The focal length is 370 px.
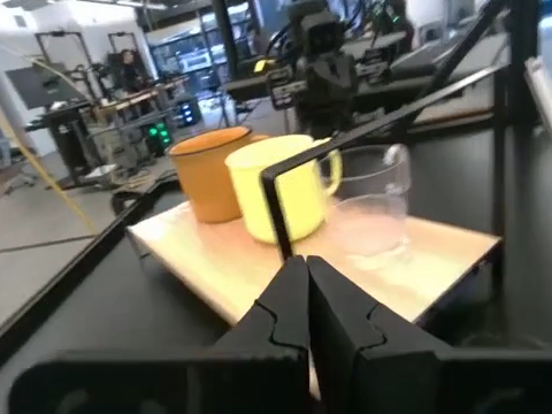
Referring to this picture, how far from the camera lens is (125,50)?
16.456ft

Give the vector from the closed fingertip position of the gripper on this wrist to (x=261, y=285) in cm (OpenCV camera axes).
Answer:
(-2.2, 5.0, 22.0)

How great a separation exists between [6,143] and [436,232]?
6.43 m

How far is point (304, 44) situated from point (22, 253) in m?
3.39

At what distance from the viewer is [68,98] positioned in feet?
13.83

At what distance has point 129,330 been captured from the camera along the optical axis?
1.295ft

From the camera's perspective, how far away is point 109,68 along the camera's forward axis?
186.78 inches

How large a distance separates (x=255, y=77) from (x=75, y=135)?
3924 millimetres

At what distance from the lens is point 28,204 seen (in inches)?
176.92

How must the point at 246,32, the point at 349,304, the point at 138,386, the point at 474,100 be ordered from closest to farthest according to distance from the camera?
1. the point at 138,386
2. the point at 349,304
3. the point at 474,100
4. the point at 246,32

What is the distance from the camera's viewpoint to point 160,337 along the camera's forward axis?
1.217 feet

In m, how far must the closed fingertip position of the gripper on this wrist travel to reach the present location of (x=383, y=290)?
0.20

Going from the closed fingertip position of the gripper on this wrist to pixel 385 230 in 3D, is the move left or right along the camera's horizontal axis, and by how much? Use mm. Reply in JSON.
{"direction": "right", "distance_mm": 81}

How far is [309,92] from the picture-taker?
0.53 metres

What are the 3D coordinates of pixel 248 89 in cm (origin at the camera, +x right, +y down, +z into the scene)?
(-8.9, -38.7, 122.5)

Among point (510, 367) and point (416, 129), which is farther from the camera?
point (416, 129)

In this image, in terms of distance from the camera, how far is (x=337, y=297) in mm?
78

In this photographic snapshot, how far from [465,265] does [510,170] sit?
297 millimetres

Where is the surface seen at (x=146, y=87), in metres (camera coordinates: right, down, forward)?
(-1.777, -1.634, 5.089)

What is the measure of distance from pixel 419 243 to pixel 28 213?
4792 mm

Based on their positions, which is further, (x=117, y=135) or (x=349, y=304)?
(x=117, y=135)

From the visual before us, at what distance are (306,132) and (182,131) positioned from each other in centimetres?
487.9

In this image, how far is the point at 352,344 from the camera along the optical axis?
2.46 inches

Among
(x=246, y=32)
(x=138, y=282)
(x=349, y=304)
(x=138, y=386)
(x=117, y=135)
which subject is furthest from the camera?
(x=117, y=135)

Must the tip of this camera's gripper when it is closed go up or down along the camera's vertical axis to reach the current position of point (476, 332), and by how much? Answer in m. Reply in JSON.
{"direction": "down", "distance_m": 0.075}

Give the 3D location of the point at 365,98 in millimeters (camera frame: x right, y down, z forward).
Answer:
(244, -298, 1024)

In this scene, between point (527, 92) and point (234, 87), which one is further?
point (234, 87)
